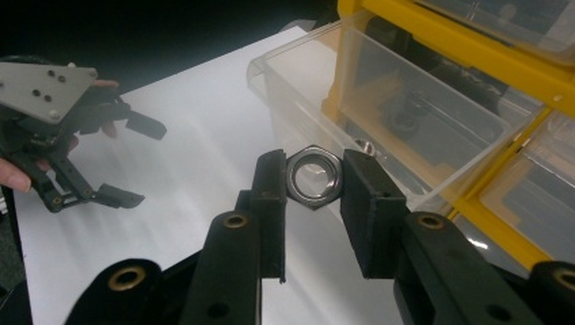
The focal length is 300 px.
Judging by eye, the spot at pixel (x=77, y=75) is 24cm from the camera.
Relative to the camera, the spot at pixel (x=423, y=110) sits at a depth of 19cm.
Relative to the camera, the spot at pixel (x=91, y=180) sits at a depth of 36cm.
